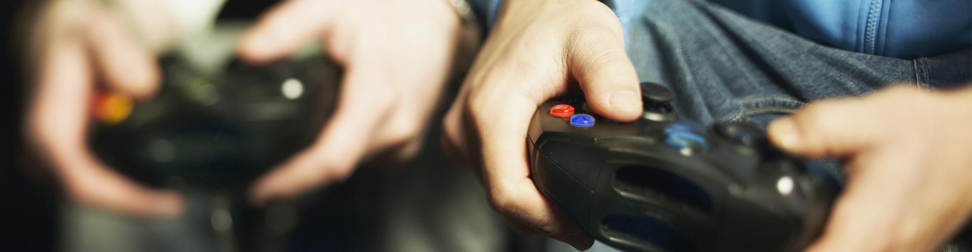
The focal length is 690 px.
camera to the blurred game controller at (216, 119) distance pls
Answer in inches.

~15 inches

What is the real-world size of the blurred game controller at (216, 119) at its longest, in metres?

~0.14 metres

